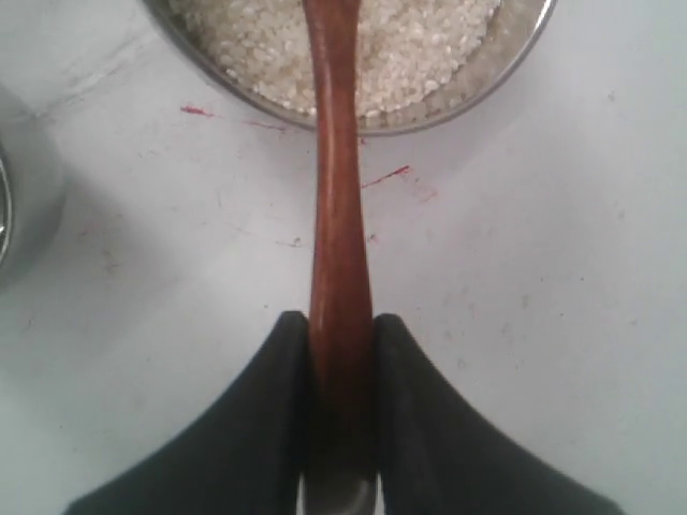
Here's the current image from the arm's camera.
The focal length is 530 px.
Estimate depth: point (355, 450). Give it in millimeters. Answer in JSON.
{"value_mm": 100}

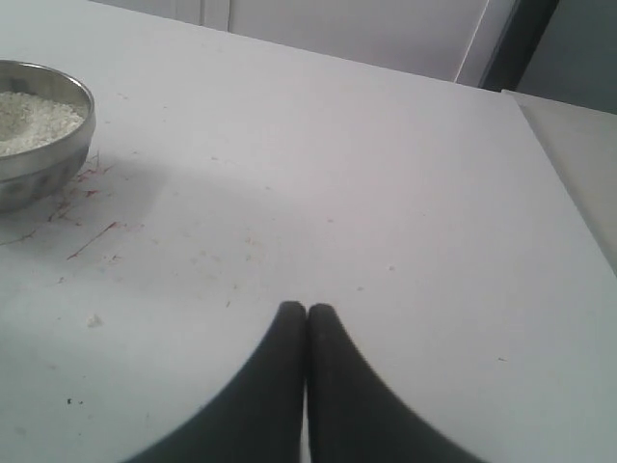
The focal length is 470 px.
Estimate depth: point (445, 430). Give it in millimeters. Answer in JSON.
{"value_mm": 280}

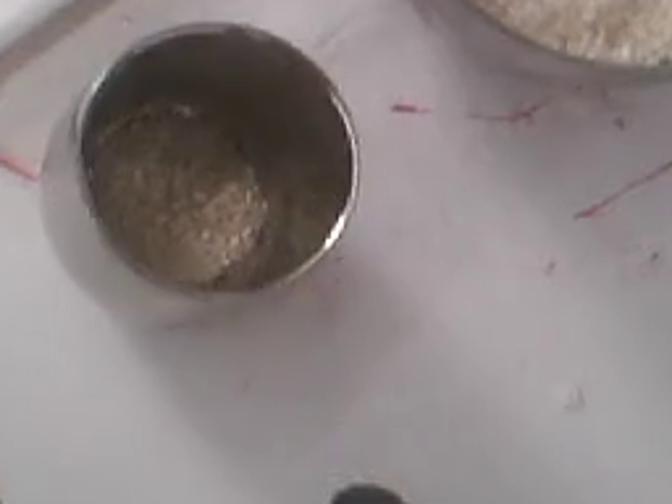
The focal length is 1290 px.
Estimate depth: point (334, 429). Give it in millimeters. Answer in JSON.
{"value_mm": 389}

